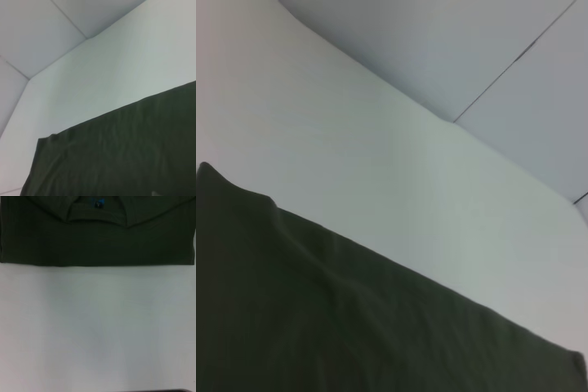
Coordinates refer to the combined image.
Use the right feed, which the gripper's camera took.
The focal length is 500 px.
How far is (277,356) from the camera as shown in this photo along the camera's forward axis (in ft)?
1.065

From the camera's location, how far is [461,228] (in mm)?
653

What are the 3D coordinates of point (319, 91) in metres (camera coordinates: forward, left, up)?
(0.634, 0.093, 0.134)

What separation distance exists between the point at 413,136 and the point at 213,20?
1.042 ft

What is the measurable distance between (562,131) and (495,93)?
0.175 metres

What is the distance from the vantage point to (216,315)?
0.316 meters

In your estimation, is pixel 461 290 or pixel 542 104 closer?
pixel 461 290

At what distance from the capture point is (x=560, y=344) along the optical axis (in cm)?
62.4

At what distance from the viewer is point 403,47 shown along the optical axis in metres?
0.790

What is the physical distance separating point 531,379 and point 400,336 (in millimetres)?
182

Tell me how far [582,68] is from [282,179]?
2.061ft

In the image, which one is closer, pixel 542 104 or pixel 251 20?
pixel 251 20

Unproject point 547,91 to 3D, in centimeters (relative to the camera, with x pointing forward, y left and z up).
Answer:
(89.5, -27.2, 18.3)

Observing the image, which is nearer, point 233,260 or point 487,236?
point 233,260

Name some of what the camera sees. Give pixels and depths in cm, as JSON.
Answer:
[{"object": "shirt", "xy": [326, 318], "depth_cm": 37.5}]

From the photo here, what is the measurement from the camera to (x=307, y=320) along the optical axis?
361 millimetres

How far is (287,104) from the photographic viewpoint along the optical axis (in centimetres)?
55.9

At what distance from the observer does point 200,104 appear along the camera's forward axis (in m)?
0.452
